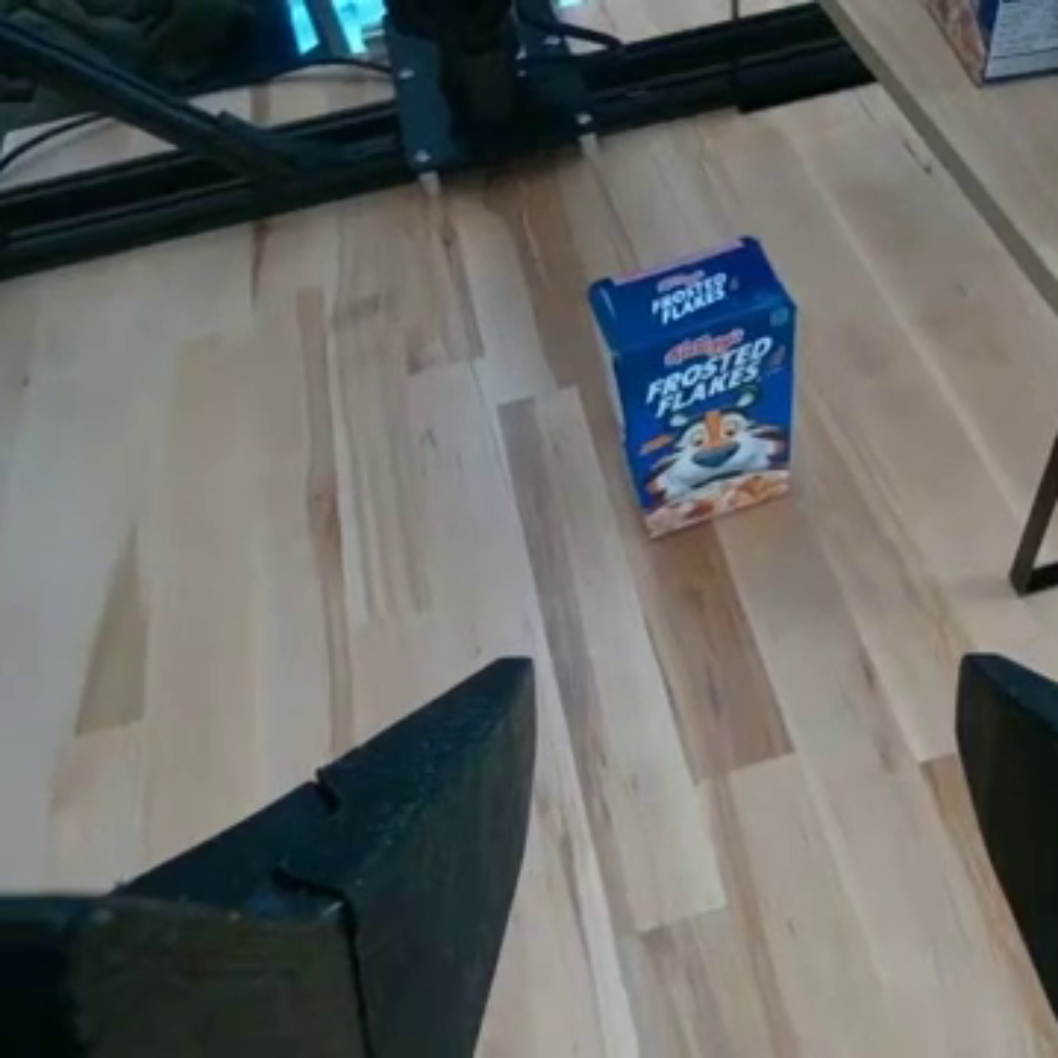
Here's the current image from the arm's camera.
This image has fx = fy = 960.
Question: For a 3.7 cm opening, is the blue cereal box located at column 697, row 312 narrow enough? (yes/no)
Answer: No

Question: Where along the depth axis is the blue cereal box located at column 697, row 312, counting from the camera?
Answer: I'd estimate 36.0 cm.

